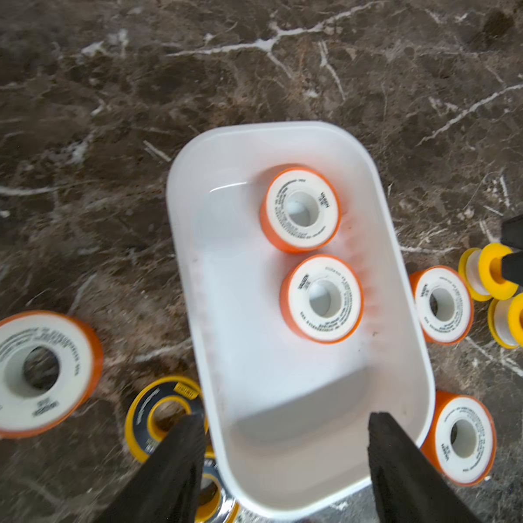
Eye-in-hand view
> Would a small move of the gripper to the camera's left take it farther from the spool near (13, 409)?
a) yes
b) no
b
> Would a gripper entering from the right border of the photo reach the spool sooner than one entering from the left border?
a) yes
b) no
b
